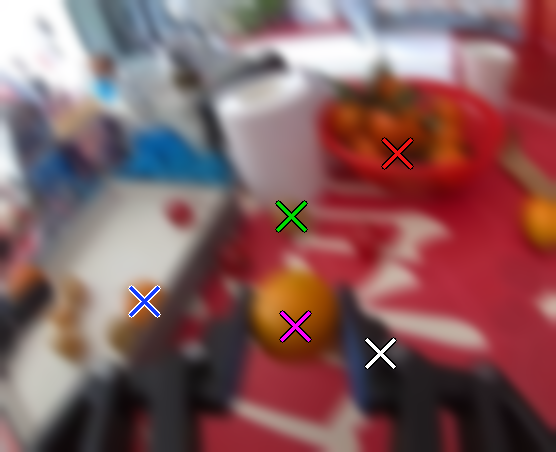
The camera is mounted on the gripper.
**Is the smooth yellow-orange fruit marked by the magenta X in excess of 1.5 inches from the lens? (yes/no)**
yes

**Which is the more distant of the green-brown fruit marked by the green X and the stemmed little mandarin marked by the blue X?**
the green-brown fruit

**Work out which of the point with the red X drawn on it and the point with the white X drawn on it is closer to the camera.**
the point with the white X drawn on it

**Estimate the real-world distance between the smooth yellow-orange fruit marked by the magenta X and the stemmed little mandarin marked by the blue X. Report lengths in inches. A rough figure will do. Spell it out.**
six inches

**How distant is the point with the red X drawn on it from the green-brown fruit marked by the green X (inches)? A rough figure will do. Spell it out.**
four inches

